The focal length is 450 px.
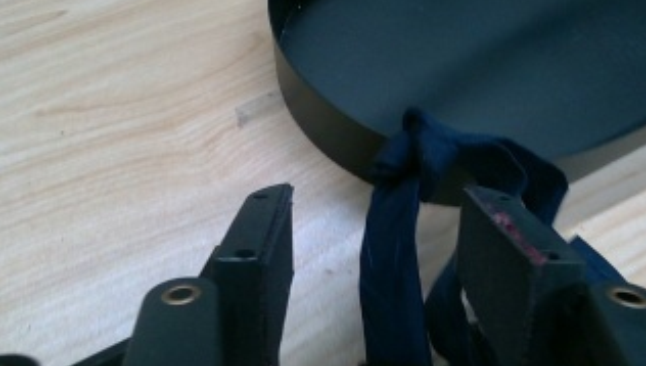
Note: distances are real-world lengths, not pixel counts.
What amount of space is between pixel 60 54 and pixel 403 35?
0.152 m

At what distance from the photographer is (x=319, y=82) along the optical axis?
7.34 inches

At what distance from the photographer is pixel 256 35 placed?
0.670 feet

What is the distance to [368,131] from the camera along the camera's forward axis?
0.459 ft

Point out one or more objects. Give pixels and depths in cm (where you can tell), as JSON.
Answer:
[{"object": "black oval tray", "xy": [330, 135], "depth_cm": 15.7}, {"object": "dark blue bow tie", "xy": [401, 289]}]

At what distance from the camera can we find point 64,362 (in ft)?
0.432

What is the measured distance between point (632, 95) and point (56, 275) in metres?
0.231

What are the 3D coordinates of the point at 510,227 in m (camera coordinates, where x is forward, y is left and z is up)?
(0.081, -0.035, -0.008)

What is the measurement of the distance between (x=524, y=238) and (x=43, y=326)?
140mm

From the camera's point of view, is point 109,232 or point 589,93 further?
point 589,93

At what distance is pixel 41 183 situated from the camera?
16.4cm

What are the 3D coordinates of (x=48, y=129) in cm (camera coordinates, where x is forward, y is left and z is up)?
(17.6, 10.8, 2.1)

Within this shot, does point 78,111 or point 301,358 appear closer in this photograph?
point 301,358

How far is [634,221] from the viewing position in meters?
0.156

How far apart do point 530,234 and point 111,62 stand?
185 millimetres

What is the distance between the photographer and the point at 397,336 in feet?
0.307

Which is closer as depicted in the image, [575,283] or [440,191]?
[575,283]

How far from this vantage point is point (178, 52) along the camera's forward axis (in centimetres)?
19.9
